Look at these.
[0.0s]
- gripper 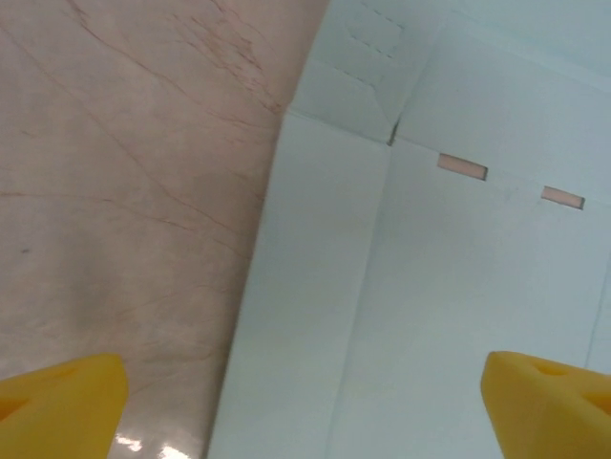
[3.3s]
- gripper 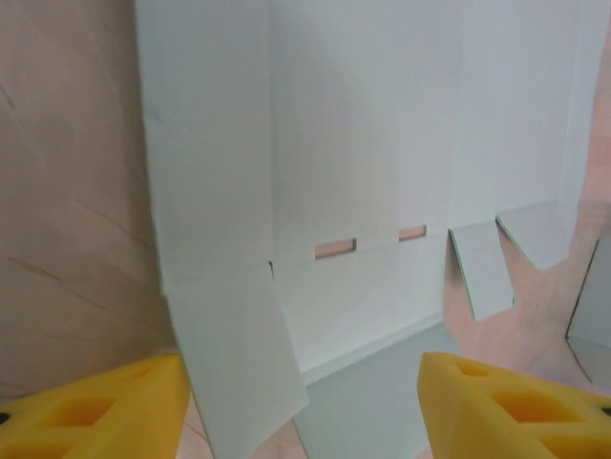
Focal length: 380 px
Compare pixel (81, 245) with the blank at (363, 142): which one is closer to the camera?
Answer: Pixel (81, 245).
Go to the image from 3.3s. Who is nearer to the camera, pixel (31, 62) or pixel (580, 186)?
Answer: Pixel (31, 62).
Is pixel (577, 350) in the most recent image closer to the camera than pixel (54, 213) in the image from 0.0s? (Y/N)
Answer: N.
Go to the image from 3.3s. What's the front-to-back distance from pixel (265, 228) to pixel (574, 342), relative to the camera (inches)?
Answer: 8.1 inches.
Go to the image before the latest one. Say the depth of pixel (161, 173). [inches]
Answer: 4.2 inches.
